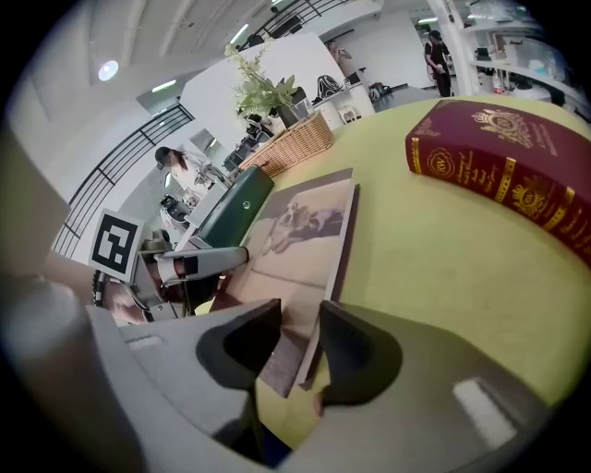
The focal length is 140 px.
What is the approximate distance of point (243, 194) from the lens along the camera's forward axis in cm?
31.1

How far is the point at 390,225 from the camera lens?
0.418ft

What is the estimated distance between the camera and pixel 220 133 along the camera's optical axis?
122.01 inches

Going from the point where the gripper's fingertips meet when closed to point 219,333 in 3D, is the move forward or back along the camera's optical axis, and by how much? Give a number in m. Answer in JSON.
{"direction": "back", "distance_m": 0.057}

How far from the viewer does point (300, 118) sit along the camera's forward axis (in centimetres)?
33.3

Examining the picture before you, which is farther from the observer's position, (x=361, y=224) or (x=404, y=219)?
(x=361, y=224)

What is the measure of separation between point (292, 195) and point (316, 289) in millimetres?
127

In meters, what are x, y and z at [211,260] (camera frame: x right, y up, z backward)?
(-0.098, -0.033, -0.139)

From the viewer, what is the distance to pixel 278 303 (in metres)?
0.10

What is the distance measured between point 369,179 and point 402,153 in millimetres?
76

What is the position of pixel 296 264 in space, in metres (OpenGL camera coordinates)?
(-0.002, -0.030, -0.126)

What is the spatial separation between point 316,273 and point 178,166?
1786 millimetres

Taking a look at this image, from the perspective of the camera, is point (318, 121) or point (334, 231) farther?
point (318, 121)

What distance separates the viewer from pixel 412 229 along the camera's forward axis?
111mm

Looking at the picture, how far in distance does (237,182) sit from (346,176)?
12.72 inches

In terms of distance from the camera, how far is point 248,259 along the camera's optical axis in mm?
159

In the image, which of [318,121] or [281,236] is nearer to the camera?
[281,236]

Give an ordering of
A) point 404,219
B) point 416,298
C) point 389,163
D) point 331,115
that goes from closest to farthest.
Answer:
point 416,298, point 404,219, point 389,163, point 331,115

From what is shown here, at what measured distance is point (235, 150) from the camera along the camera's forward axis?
3.05m

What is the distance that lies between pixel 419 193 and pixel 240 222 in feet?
1.06

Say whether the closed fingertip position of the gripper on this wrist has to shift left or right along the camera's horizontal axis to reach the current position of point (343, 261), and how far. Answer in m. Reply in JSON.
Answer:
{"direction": "right", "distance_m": 0.053}

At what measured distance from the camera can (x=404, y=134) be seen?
7.61 inches

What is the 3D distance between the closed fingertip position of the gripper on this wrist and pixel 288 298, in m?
0.01

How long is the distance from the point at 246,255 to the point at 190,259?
6.1 cm

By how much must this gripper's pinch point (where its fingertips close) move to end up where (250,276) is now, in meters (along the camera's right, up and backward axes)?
(-0.045, 0.004, -0.036)

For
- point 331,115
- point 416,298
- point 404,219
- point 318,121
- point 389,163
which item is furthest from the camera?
point 331,115

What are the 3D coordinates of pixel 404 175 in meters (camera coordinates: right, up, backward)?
(0.137, 0.074, -0.149)
